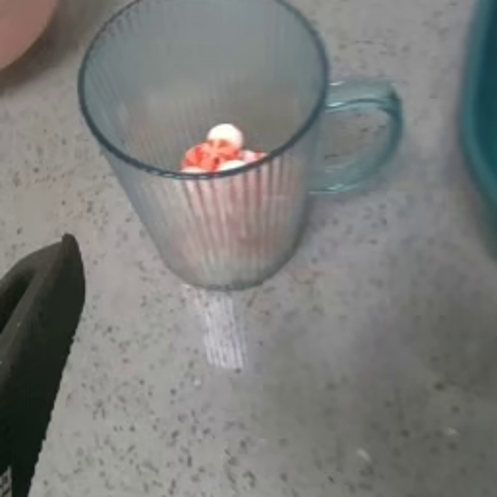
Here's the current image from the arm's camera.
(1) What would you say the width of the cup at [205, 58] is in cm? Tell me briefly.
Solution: Probably around 9.7 centimeters.
